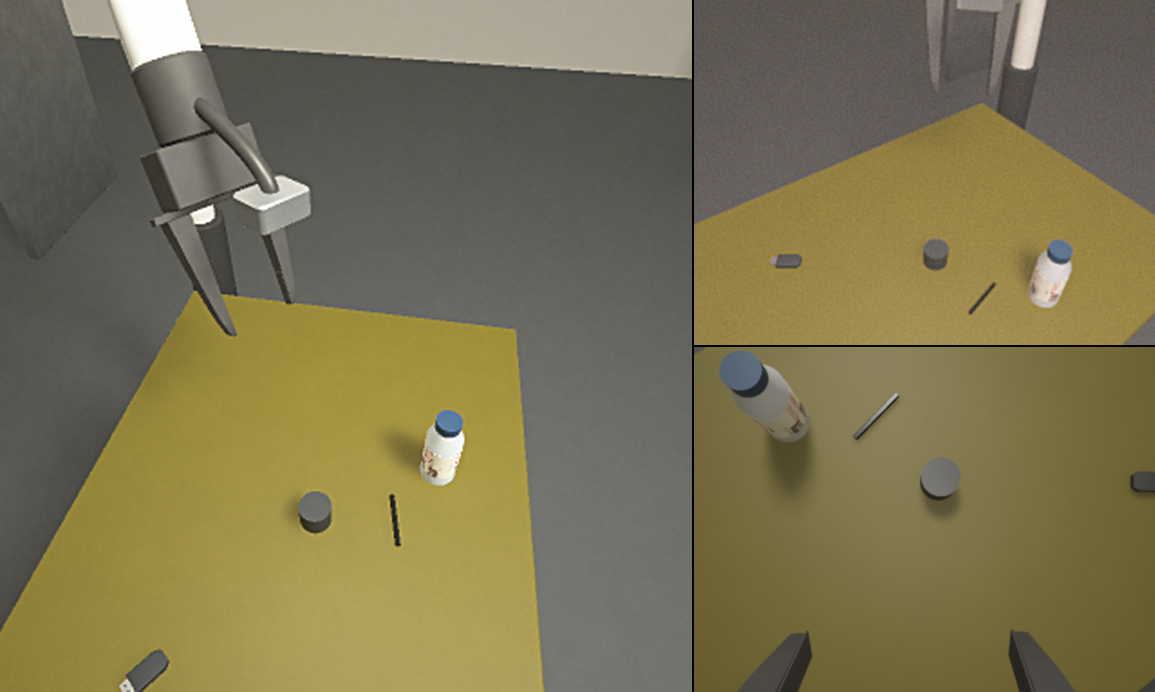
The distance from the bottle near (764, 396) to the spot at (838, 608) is 0.201 m.
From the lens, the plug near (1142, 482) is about 0.365 m away.
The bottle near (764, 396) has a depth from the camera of 0.273 m.
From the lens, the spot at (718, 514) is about 0.348 m away.
